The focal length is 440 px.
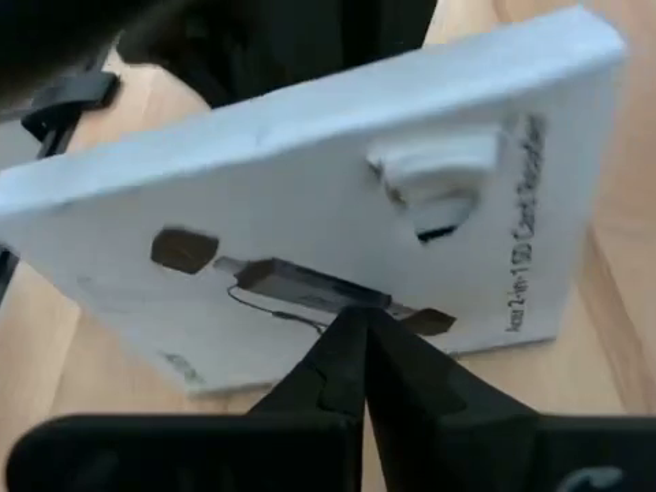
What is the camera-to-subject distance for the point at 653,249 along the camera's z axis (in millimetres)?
135

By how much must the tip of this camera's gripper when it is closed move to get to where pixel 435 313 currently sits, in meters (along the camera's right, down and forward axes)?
(0.019, -0.002, 0.002)

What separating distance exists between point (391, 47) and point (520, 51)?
4.4 cm

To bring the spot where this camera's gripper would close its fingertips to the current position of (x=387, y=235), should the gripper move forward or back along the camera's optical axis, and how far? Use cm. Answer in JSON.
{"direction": "back", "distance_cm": 2.3}

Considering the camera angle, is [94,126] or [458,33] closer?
[458,33]

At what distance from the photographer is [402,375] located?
71mm

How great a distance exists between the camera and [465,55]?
0.226ft

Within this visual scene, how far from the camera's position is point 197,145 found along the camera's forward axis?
0.073 m

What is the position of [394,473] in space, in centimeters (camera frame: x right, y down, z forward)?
(1.2, 4.0, 7.7)

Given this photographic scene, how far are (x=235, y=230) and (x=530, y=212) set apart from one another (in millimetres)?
55

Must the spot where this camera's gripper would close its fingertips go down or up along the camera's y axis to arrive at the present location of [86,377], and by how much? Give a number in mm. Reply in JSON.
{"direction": "down", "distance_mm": 28}

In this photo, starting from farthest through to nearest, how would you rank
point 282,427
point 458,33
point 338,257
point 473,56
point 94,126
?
point 94,126, point 458,33, point 338,257, point 473,56, point 282,427

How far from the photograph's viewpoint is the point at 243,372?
0.129 meters

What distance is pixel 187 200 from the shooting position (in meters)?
0.077

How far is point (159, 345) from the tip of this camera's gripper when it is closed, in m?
0.052

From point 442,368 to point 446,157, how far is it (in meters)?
0.034

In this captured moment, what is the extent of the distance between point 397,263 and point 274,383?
0.068m

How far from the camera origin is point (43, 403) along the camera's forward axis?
154 millimetres

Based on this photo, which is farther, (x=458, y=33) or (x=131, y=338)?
(x=458, y=33)

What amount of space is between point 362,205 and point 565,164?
0.035m

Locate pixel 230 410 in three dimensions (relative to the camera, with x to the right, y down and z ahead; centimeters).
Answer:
(-3.1, 5.2, 13.8)

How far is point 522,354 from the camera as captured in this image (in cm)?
12.7

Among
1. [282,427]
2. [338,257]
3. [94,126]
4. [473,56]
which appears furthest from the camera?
[94,126]

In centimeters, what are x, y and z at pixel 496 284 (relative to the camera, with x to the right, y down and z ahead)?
(3.9, 0.9, 10.2)

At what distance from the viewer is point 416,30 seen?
106 mm

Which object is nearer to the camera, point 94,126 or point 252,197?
point 252,197

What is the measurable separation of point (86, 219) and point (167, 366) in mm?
59
